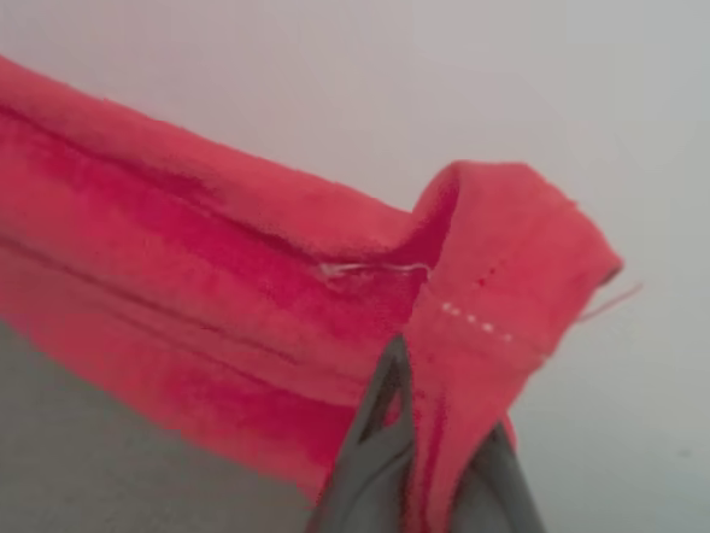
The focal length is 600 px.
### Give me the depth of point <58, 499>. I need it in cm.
Somewhere near 24.5 cm.

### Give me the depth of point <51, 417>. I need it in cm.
Somewhere near 27.5 cm.

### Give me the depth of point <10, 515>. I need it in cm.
Somewhere near 23.7 cm.

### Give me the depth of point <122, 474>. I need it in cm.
Somewhere near 26.0 cm.

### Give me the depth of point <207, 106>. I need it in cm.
Somewhere near 39.6 cm.

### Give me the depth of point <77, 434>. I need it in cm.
Somewhere near 27.1 cm.

